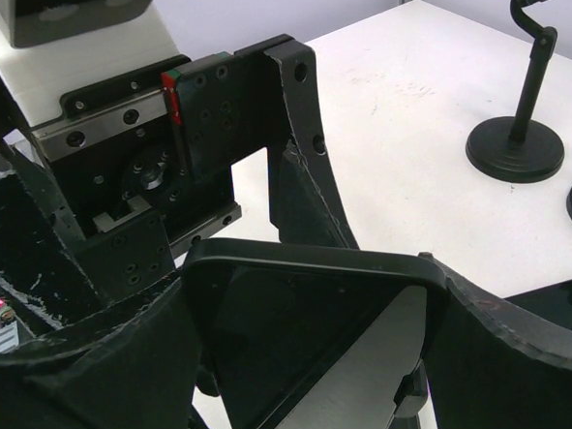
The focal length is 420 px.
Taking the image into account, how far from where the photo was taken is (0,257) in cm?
12.5

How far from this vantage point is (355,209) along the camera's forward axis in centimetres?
47.8

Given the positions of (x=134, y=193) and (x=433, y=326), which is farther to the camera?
(x=134, y=193)

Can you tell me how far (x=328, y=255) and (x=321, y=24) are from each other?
82.0cm

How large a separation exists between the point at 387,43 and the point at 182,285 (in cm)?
73.4

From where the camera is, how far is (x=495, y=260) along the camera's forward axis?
15.74 inches

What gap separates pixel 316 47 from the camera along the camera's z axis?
2.514 ft

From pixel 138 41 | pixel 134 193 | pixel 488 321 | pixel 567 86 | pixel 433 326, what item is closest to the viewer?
pixel 488 321

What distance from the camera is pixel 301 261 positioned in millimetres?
104

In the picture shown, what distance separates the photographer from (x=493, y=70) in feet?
2.060

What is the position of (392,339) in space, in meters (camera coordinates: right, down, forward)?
(0.029, 0.034, 0.113)

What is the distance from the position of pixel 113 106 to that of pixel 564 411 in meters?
0.158

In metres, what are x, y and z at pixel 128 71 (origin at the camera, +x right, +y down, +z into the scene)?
(-0.058, -0.053, 0.158)

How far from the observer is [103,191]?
17.0cm

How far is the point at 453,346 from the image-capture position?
4.13 inches

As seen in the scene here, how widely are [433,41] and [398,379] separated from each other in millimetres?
732

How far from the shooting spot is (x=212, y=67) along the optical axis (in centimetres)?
16.5

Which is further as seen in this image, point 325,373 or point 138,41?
point 138,41

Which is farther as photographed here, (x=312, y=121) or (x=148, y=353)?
(x=312, y=121)

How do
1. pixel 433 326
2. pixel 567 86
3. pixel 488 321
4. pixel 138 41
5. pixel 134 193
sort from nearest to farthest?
1. pixel 488 321
2. pixel 433 326
3. pixel 138 41
4. pixel 134 193
5. pixel 567 86

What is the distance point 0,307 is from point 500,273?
0.518 meters

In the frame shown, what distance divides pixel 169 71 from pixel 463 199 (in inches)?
15.35

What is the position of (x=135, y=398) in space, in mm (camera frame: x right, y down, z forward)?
(-30, 37, 86)
